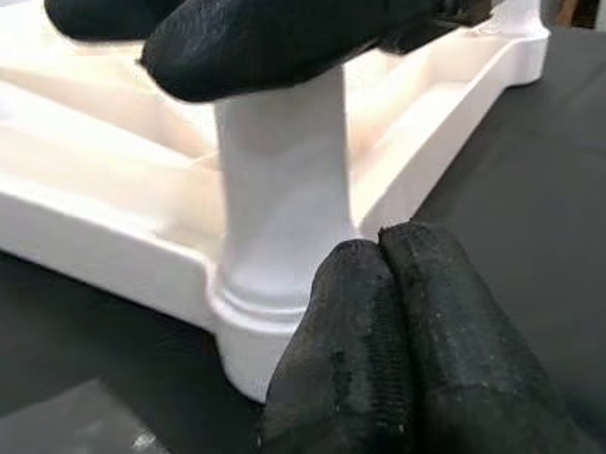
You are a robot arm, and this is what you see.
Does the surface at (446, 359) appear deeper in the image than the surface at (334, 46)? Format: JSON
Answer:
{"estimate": false}
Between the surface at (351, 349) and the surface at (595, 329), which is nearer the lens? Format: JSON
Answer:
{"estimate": "surface at (351, 349)"}
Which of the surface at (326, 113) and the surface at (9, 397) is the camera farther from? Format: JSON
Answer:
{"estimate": "surface at (9, 397)"}
